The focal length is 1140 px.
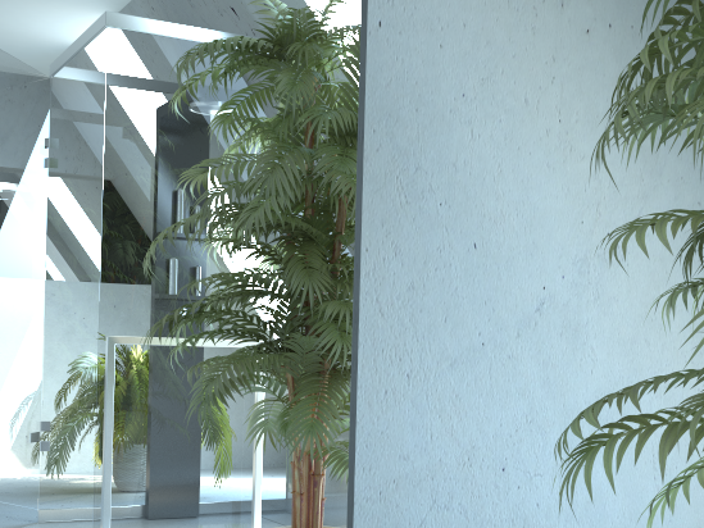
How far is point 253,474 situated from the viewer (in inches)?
92.1

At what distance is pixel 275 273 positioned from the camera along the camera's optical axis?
2388 mm

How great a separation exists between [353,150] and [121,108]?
0.50 m

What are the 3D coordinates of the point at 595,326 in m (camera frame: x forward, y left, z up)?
(2.73, -0.59, -0.15)

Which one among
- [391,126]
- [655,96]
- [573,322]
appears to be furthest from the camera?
[573,322]

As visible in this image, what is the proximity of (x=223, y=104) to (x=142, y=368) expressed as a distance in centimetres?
56

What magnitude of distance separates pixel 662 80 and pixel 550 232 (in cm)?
108

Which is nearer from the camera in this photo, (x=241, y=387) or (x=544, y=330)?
(x=241, y=387)

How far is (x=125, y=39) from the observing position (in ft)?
7.47

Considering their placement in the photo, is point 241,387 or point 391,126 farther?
point 391,126

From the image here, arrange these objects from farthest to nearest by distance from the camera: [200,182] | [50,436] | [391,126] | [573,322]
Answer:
1. [573,322]
2. [391,126]
3. [200,182]
4. [50,436]

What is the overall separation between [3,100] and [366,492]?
1063 mm

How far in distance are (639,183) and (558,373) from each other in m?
0.53

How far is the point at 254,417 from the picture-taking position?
2.35 m

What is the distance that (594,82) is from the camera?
2.76 m

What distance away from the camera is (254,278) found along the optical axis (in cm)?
237

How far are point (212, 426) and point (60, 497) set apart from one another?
32cm

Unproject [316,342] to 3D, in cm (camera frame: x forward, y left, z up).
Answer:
(242, 8, -17)

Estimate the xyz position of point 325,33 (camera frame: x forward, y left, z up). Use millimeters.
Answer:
(2468, 54, 486)

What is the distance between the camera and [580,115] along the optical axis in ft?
8.98

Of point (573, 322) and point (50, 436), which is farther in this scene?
point (573, 322)

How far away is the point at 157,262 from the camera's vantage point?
7.48 feet

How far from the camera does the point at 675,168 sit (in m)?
2.86
